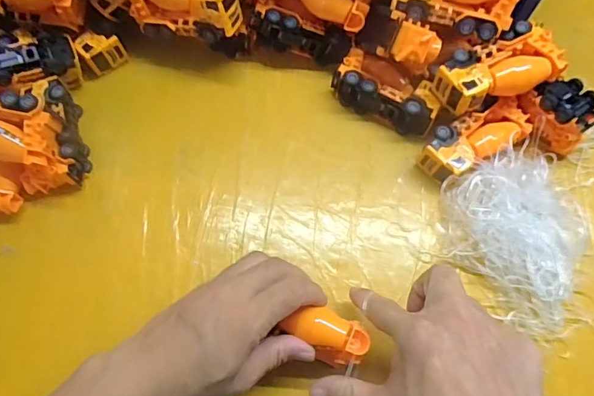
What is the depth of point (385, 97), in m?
0.433
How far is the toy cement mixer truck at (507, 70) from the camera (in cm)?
42.0
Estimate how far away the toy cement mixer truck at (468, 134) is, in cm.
43.3
